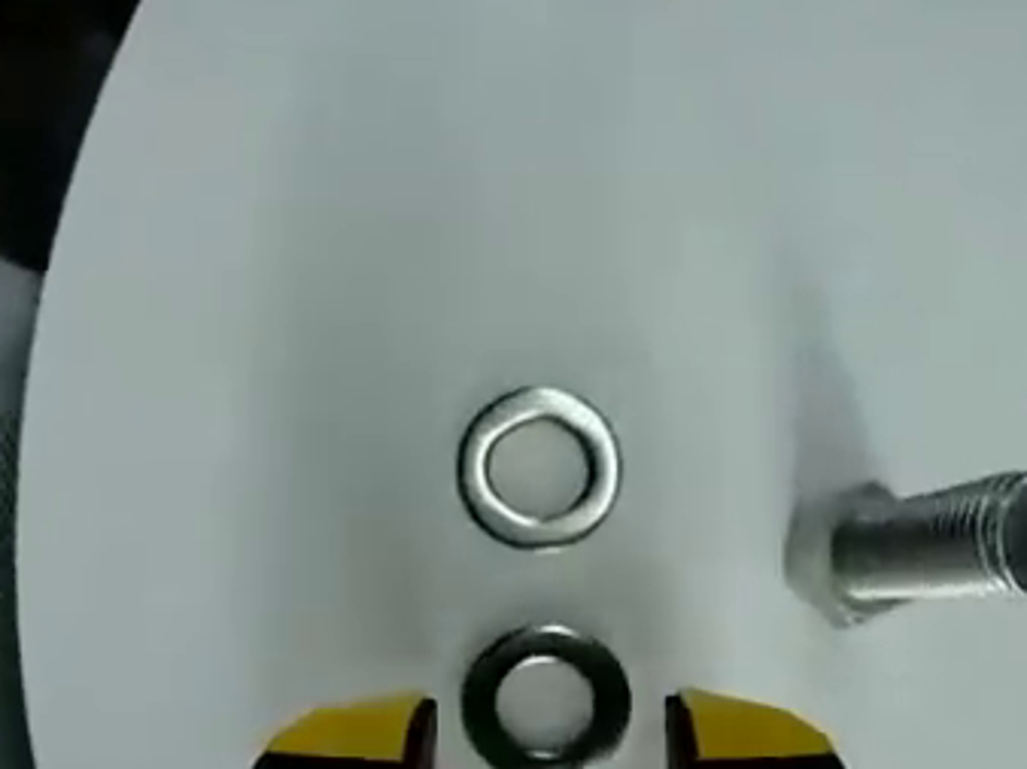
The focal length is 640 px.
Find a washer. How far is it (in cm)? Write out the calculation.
Position in the image: (536, 402)
Edges: (539, 387), (539, 548)
Span in pixels = 548 - 387 = 161 px
Actual span: about 3.6 cm
Distance = focal length * actual span / span in pixels = 640 * 3.6 / 161 = 14.3 cm
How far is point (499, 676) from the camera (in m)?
0.131
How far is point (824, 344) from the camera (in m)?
0.149
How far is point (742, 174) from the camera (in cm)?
16.1
